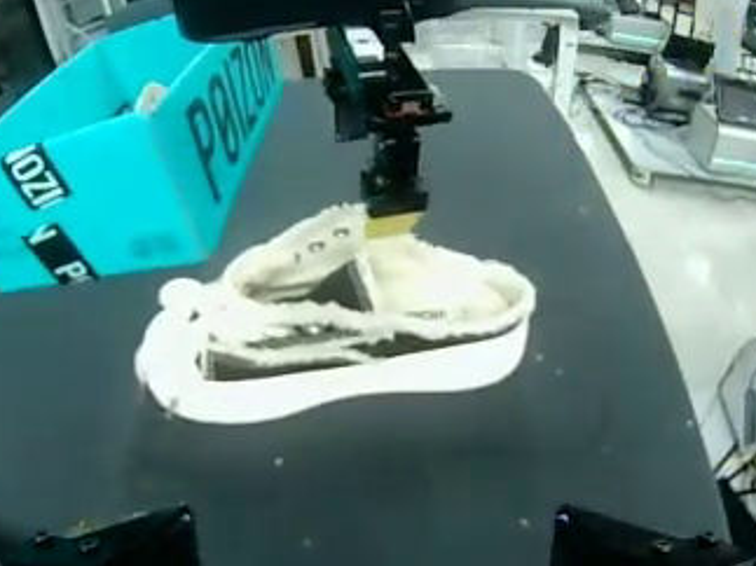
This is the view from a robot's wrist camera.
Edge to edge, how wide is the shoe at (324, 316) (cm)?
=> 11.7 centimetres
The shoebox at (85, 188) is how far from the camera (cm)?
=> 34.6 centimetres
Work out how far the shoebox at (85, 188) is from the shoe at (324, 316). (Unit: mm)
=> 270 millimetres
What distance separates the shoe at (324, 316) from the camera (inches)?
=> 9.6 inches
